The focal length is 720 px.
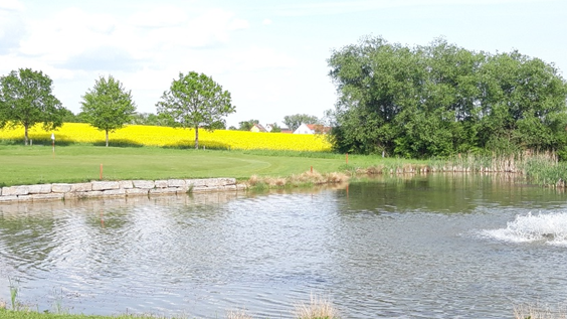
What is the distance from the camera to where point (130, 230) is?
25.3 m

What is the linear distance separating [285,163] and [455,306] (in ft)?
134

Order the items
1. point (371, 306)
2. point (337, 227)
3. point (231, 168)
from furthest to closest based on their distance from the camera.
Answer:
point (231, 168)
point (337, 227)
point (371, 306)

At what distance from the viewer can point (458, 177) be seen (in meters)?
52.8

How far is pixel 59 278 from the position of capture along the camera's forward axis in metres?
16.8

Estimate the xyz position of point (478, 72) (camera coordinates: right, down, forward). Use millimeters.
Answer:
(18680, -8312, 71077)

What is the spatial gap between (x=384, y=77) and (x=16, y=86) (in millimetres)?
36163

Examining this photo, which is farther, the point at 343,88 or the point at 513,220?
the point at 343,88

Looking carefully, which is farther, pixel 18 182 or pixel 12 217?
pixel 18 182

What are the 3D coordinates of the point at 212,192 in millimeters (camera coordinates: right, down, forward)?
(-3998, 1869, 40185)

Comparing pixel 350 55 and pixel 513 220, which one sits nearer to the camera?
pixel 513 220

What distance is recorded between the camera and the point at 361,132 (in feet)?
234

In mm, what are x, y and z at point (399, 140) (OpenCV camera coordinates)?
(11341, -1854, 71610)

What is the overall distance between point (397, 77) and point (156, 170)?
33542 millimetres

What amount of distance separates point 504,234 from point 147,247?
11.6m

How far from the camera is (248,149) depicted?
255 ft

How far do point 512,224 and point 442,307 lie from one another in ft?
39.3

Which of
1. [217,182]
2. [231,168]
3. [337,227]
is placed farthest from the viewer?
[231,168]

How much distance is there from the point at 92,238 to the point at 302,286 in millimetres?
9520

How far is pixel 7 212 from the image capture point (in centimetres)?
2957

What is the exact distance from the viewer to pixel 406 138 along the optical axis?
7135 centimetres

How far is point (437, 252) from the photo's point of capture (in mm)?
20927

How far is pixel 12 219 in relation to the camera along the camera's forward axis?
89.7 feet
